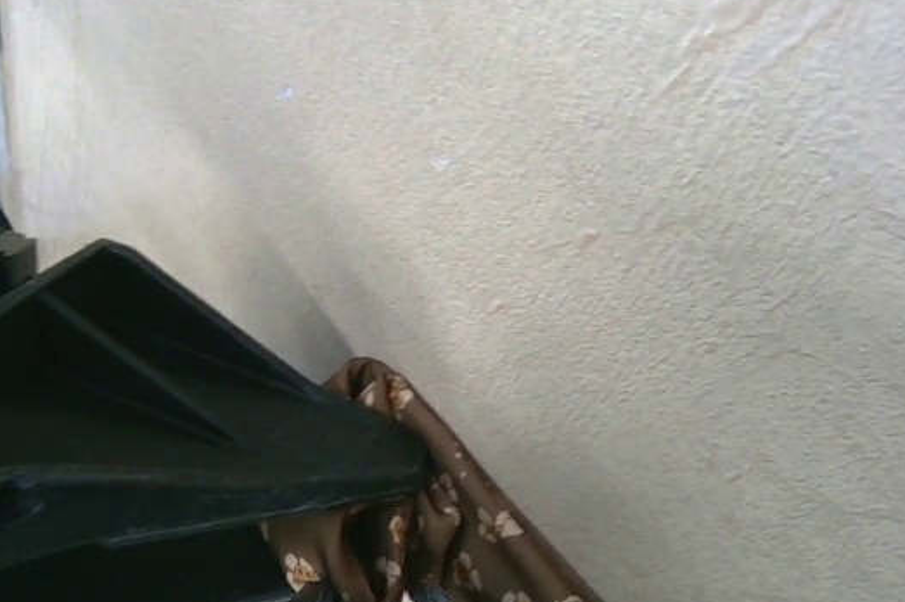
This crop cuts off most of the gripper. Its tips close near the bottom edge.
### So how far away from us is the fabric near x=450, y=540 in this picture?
Around 15.4 cm.

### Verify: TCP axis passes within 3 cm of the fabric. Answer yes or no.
Yes.

